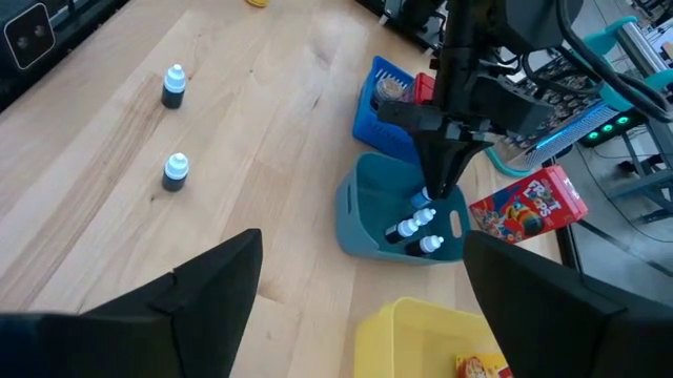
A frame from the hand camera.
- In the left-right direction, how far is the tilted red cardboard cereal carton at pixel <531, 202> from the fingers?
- Close to 9.4 inches right.
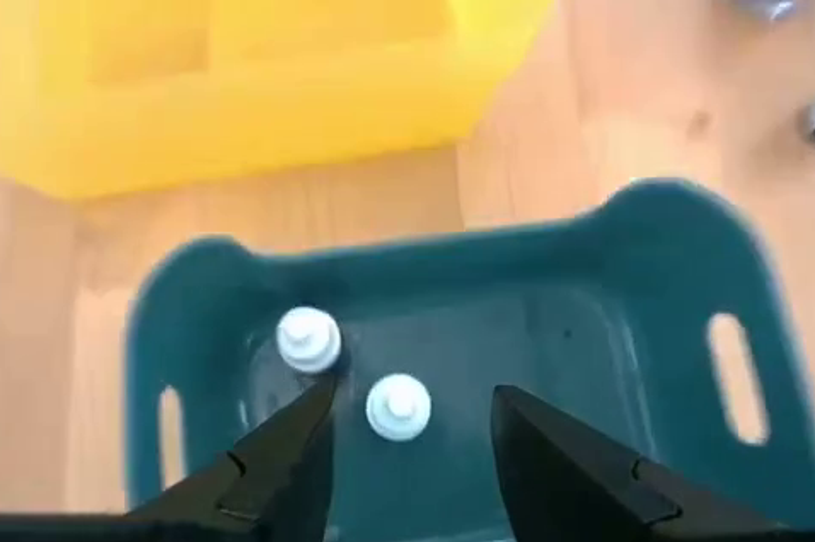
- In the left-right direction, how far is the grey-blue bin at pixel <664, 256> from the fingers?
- Close to 2.9 inches right.
